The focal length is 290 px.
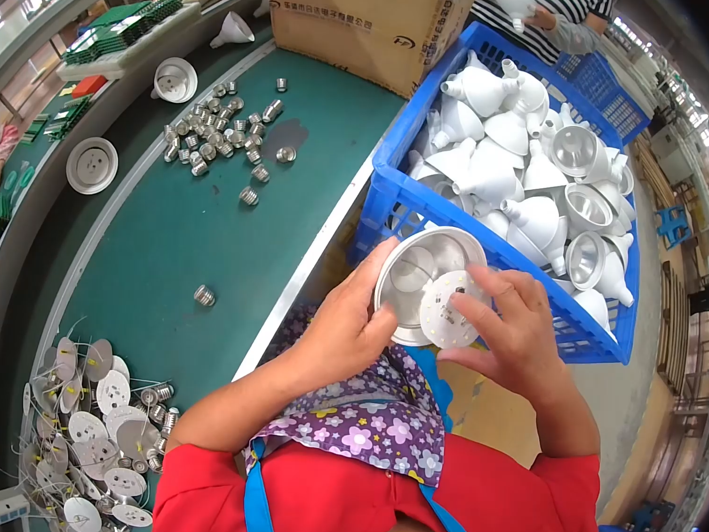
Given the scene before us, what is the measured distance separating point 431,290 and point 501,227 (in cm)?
40.9

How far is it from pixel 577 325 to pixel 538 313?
309 millimetres

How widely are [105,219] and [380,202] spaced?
513 mm

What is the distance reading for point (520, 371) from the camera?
0.665 feet

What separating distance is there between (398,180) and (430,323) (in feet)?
0.63

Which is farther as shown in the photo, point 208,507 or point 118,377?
point 118,377

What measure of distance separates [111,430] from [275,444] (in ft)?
0.89

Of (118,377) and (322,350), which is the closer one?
(322,350)

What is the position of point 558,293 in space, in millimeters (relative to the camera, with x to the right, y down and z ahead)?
(324, 37, 372)

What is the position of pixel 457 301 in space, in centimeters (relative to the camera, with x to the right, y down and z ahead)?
(9.0, 3.0, 24.1)

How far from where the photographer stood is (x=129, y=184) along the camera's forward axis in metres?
0.41

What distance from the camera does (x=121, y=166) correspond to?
1.364ft

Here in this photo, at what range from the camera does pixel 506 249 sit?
0.37 meters

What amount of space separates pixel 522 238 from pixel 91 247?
81.5cm

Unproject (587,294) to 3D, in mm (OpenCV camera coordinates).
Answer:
(489, 49, 456)

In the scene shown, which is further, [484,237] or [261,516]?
[484,237]

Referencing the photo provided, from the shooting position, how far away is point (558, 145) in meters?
0.47

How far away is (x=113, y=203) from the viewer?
392mm

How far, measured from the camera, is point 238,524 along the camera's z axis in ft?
0.43

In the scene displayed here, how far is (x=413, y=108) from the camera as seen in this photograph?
1.354 feet

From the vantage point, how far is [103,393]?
0.28m
